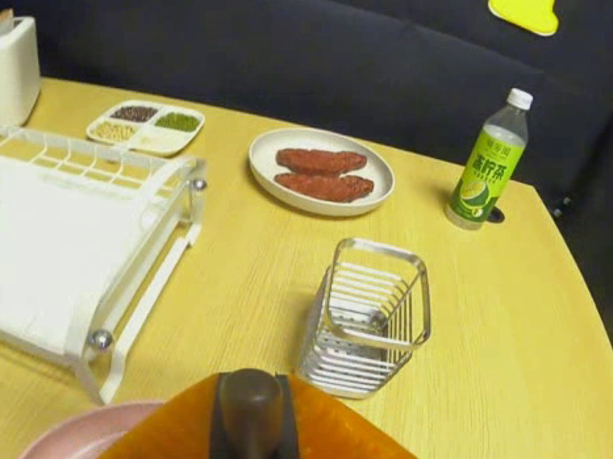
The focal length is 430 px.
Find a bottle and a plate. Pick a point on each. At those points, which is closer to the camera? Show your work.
Bottle: pixel (501, 141), depth ~ 44.4 cm
Plate: pixel (284, 138), depth ~ 60.6 cm
Depths: 44.4 < 60.6
Closer to the camera: bottle
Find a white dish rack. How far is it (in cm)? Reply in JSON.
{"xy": [28, 224], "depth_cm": 39.7}
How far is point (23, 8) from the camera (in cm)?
66.9
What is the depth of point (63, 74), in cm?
75.2
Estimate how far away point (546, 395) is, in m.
0.288
